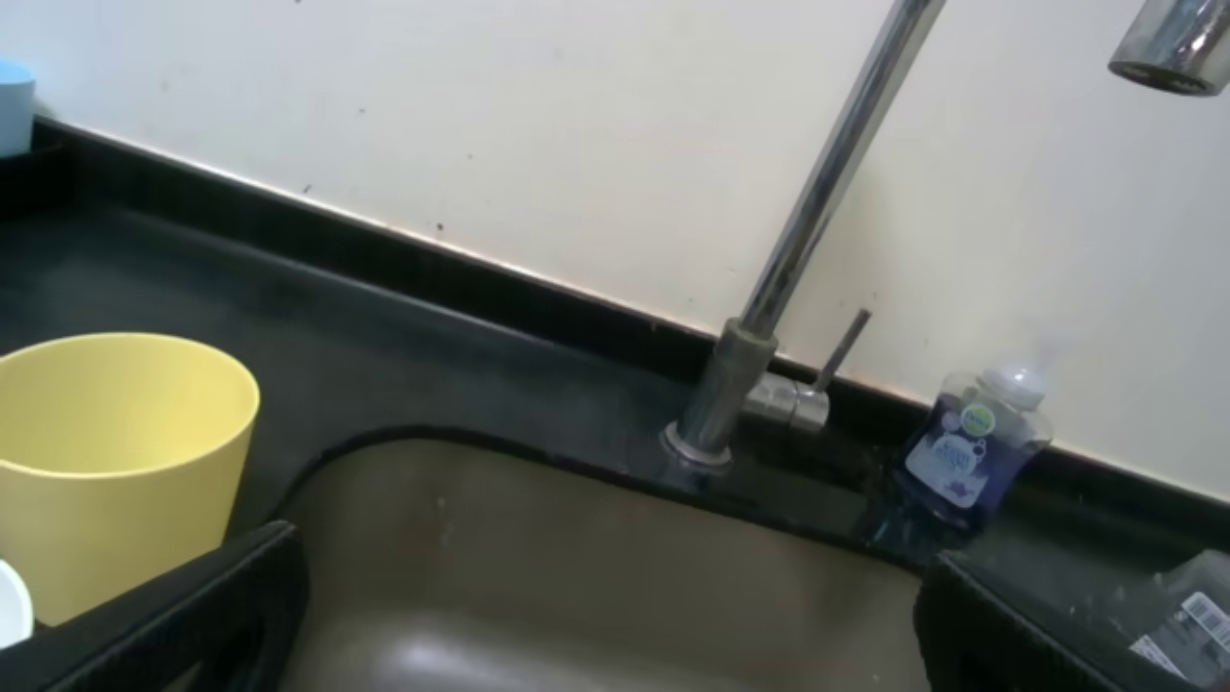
Need the closer of the yellow cup seen at [129, 406] and the soap bottle seen at [984, 433] to the camera.
yellow cup

Length of the straight line joining the faucet seen at [1173, 56] and the soap bottle seen at [984, 433] in cm? No need to be exact.
28

please estimate depth for the faucet seen at [1173, 56]
Answer in cm. No need to be exact.
22

